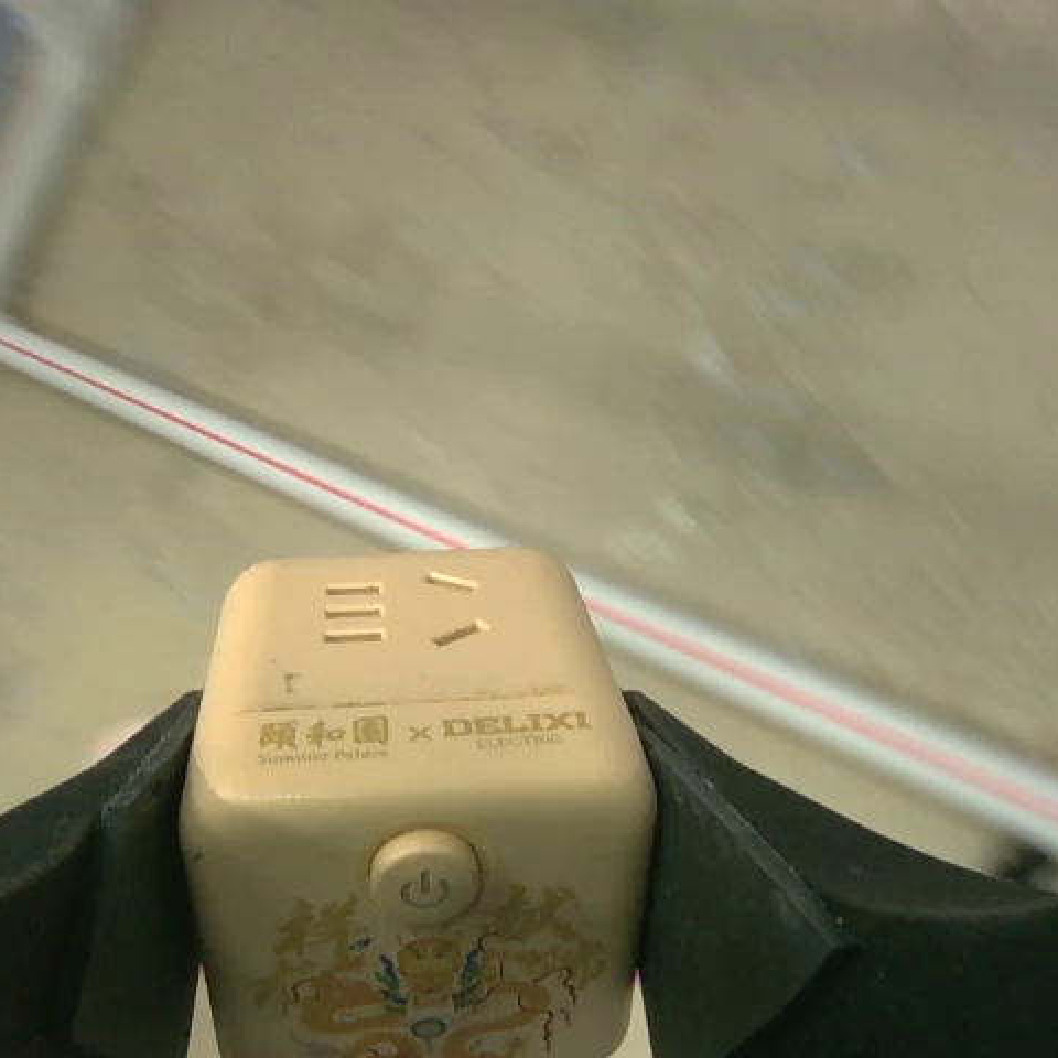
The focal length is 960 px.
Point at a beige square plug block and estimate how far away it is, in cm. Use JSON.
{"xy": [419, 799], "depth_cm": 10.1}
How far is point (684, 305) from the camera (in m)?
0.437
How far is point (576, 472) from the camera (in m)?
0.444
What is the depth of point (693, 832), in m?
0.101
